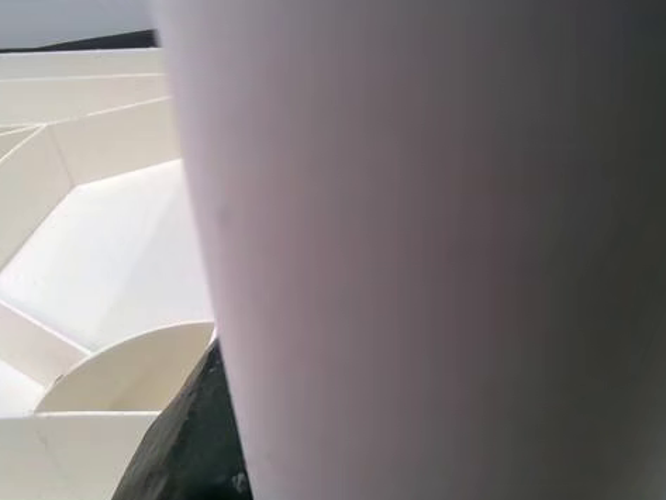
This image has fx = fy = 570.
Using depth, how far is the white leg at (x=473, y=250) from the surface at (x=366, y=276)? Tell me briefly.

The estimated distance from the surface at (x=366, y=276) to the white leg at (x=473, y=250) is 10 mm.

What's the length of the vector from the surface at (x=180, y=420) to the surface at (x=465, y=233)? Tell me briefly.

distance from the surface at (x=180, y=420) to the surface at (x=465, y=233) is roughly 39 mm

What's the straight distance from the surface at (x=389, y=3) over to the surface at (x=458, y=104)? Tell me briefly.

Going straight from the surface at (x=389, y=3) to the surface at (x=458, y=104) covers 9 mm.

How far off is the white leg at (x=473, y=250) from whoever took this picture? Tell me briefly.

The camera sees the white leg at (x=473, y=250) at a depth of 48 mm.

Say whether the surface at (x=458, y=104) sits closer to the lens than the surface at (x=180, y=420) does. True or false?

True

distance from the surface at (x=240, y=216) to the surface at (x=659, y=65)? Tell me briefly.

As the crow flies, the surface at (x=240, y=216) to the surface at (x=659, y=65) is 38 mm.

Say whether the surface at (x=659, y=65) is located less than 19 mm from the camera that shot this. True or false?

False

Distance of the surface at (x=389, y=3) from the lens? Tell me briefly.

The surface at (x=389, y=3) is at a depth of 43 mm.

